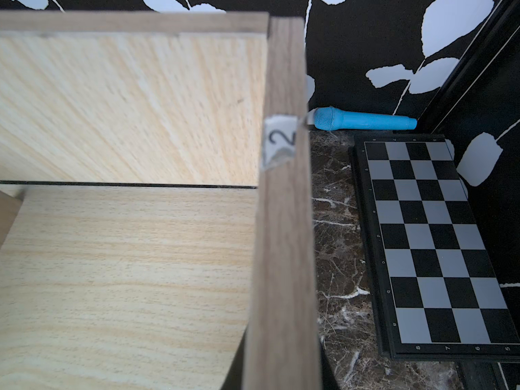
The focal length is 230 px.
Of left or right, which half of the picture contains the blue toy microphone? Right.
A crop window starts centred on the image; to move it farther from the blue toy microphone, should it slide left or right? Left.
